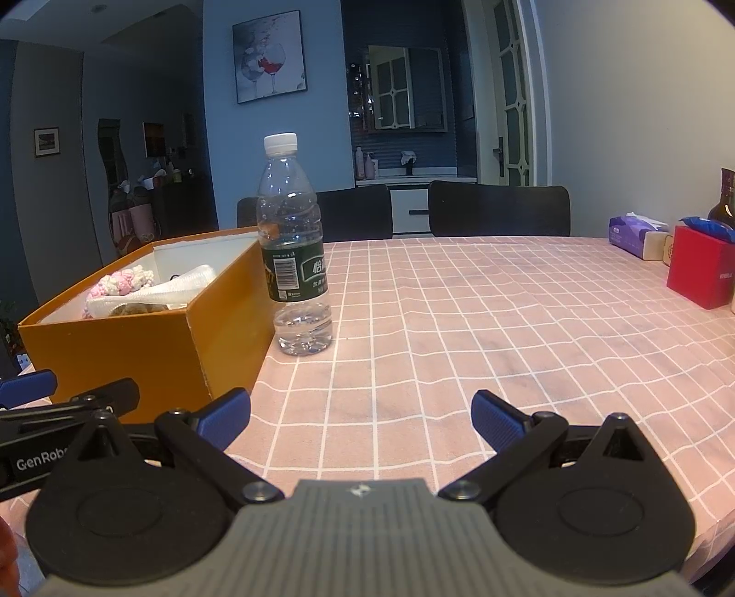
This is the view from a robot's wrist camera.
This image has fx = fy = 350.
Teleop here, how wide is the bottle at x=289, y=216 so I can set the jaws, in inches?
Approx. 2.3 inches.
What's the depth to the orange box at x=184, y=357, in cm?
Approx. 20.3 centimeters.
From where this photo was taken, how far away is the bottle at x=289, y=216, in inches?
Approx. 11.9 inches.
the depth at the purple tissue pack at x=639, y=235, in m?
Approx. 0.601 meters.
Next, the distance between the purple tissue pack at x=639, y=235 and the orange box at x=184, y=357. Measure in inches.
Approx. 34.6 inches.
